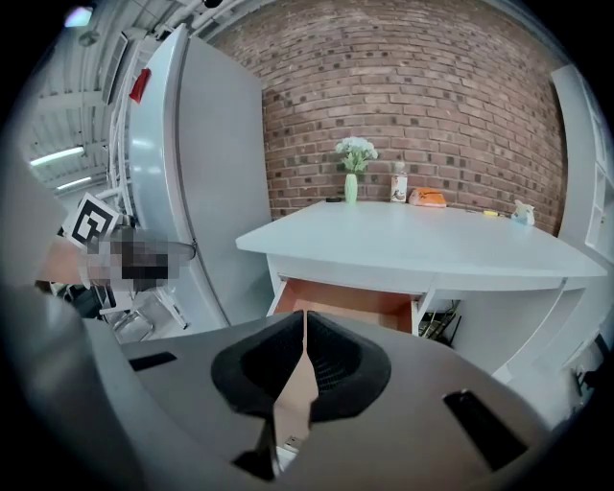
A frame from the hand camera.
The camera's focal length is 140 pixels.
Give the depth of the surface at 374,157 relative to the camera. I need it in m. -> 0.544
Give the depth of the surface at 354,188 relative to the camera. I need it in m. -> 0.609
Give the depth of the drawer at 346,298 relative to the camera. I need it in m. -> 0.312
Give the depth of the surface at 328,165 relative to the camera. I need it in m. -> 0.705
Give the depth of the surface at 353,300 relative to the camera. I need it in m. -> 0.312
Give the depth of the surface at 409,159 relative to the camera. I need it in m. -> 0.554
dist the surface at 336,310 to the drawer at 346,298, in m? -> 0.067
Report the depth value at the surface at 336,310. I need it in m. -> 0.355
